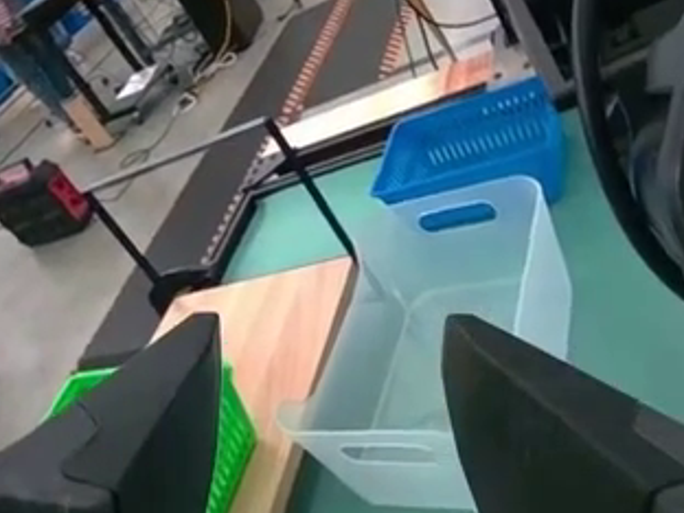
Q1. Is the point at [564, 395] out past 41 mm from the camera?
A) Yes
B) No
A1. A)

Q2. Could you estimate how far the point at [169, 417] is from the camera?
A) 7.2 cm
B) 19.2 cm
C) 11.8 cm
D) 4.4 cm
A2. A)

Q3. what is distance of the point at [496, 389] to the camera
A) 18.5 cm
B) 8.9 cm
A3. B)

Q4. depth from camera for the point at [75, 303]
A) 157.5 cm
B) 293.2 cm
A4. B)

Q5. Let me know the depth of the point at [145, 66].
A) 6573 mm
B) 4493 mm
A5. B)

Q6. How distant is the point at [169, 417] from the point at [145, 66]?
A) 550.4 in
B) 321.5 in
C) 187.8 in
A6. C)

